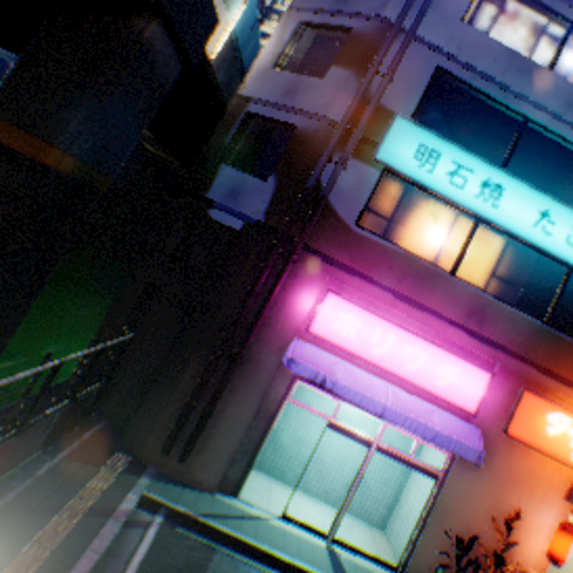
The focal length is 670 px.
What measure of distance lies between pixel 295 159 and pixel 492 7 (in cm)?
688

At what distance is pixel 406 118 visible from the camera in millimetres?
15971

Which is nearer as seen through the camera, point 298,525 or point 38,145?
point 38,145

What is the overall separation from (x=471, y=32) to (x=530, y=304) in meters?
7.24

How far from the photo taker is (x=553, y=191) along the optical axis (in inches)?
659

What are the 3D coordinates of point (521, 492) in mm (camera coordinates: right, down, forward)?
(5807, 4990, 16502)

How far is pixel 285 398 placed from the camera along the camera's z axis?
16605mm

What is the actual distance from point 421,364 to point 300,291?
134 inches

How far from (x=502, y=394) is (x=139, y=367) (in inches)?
352

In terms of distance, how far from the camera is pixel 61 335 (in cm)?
5012

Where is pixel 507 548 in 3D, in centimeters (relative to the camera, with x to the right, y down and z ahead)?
(516, 598, 1580)

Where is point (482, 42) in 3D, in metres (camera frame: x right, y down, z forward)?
(5.01, -6.28, 16.03)

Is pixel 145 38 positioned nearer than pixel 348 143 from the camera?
Yes

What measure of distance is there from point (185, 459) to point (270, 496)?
3.04m

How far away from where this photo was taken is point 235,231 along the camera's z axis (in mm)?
17258

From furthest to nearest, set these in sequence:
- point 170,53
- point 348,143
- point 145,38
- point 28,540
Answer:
point 348,143, point 170,53, point 145,38, point 28,540

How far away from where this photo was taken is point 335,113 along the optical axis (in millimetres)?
16089

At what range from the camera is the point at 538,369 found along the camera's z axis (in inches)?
637

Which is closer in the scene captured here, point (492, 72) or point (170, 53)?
point (170, 53)

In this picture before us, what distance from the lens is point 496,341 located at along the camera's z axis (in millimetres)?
16157

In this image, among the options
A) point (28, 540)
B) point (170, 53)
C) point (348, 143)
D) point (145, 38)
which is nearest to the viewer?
point (28, 540)

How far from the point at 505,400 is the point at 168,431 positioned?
311 inches

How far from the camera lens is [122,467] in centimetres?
1529
